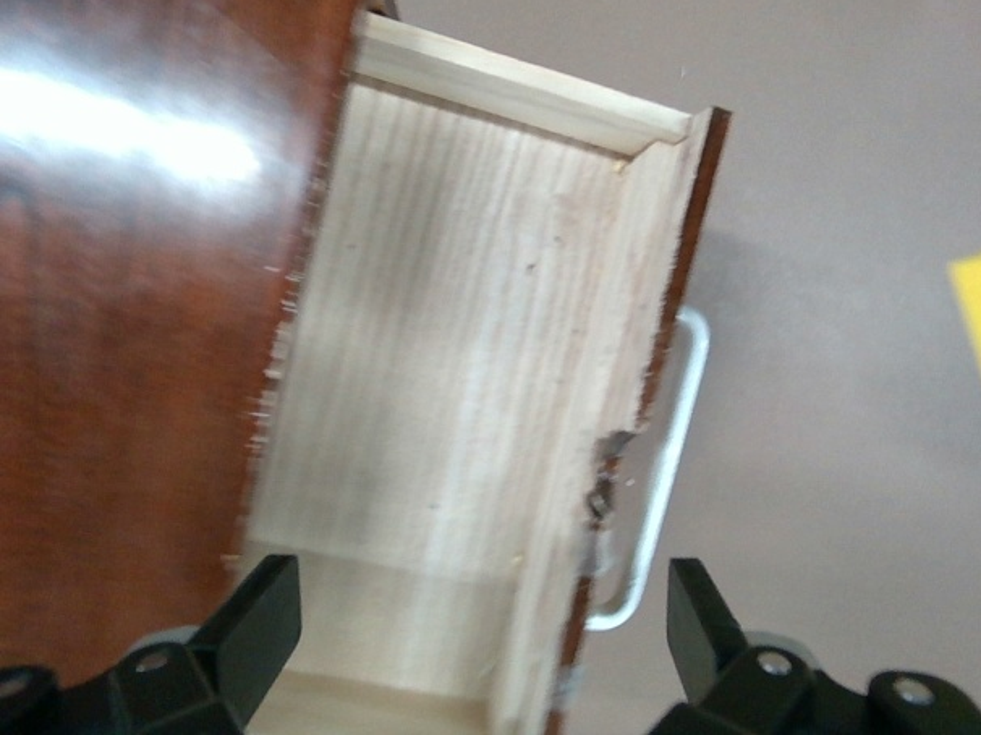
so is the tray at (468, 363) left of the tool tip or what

Yep

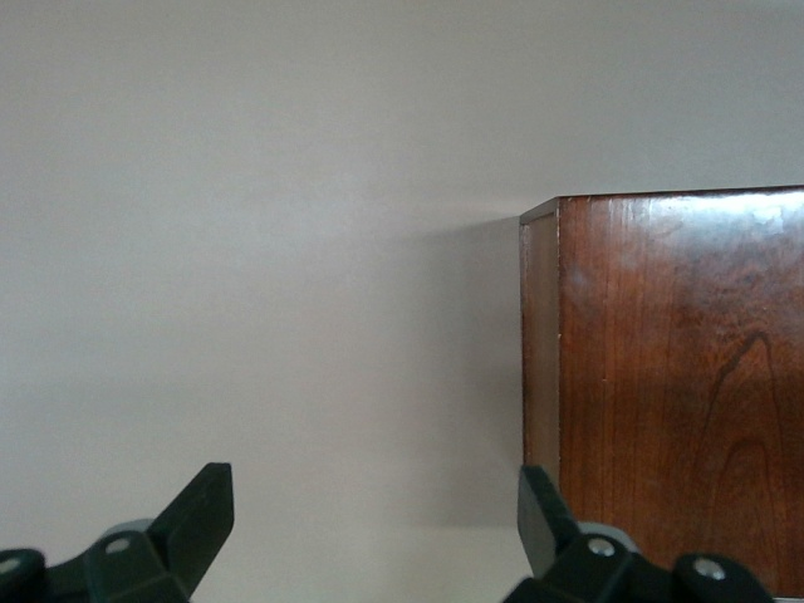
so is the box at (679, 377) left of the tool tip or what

Nope

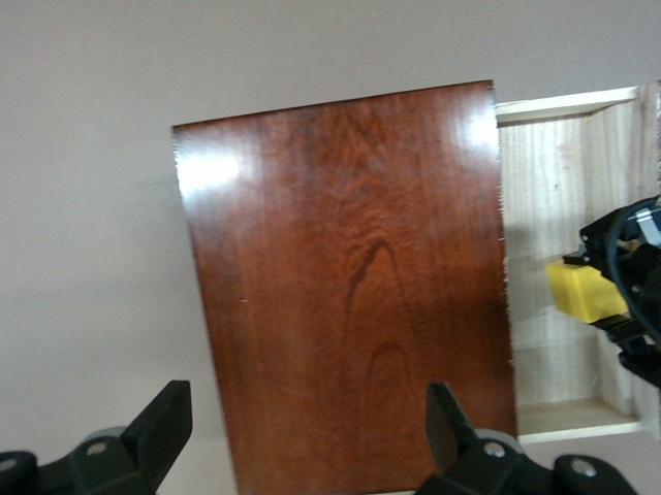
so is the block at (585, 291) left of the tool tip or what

Nope

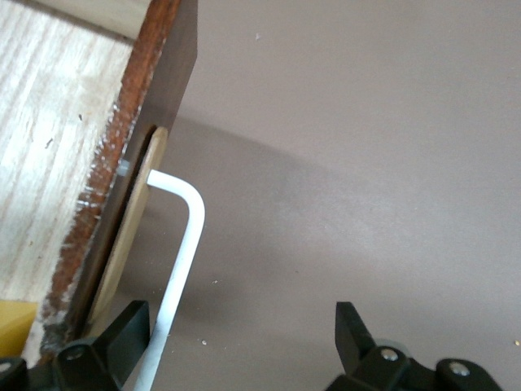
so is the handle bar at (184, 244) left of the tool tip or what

Yep

